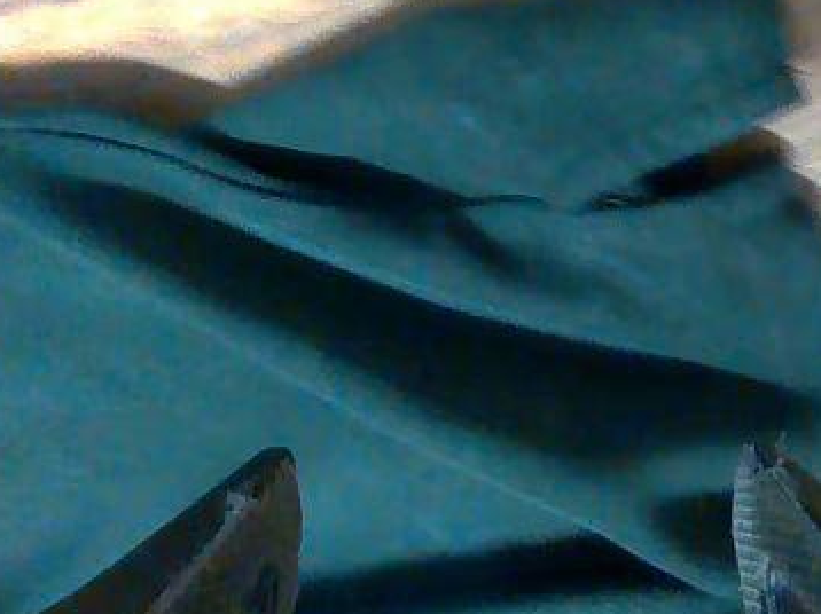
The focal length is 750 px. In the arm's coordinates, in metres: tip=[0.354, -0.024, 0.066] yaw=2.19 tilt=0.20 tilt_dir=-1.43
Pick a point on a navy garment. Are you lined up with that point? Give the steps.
Navy garment: at (326, 273)
Going straight down, the gripper lands at: (571, 283)
Offset right in the image ≈ -0.058 m
Offset up in the image ≈ -0.003 m
Image right, in the arm's axes = (cos(yaw), sin(yaw)) = (cos(2.19), sin(2.19)) = (-0.580, 0.814)
Image up, in the arm's axes = (-sin(yaw), cos(yaw)) = (-0.814, -0.580)
Move = offset right × image right + offset up × image up = -0.058 × (-0.580, 0.814) + (-0.003) × (-0.814, -0.580) = (0.036, -0.045) m
Target = tip + move = (0.354, -0.024) + (0.036, -0.045) = (0.390, -0.069) m
Length of the move = √(0.036² + (-0.045)²) = 0.058 m
Lined up (within 0.02 m)? 0.058 ≥ 0.02, so no
